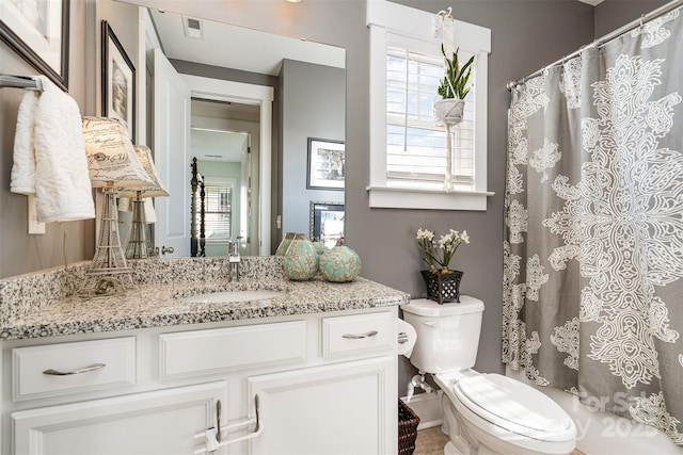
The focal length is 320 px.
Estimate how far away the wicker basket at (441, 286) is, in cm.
168.8
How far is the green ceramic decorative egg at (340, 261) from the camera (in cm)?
137.0
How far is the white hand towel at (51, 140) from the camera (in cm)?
82.1
